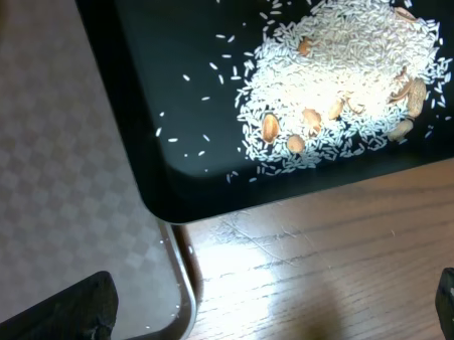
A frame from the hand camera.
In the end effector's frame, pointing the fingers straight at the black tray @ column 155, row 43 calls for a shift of 8 centimetres left and 6 centimetres up.
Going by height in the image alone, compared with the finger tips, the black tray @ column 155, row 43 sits higher.
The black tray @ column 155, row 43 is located 21 centimetres from the end effector's fingertips.
